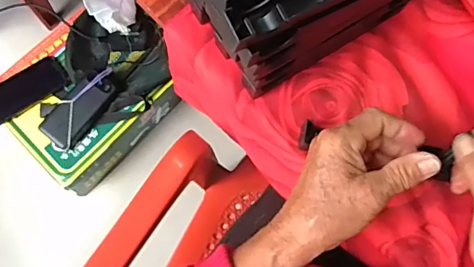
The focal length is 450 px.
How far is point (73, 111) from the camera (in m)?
0.863
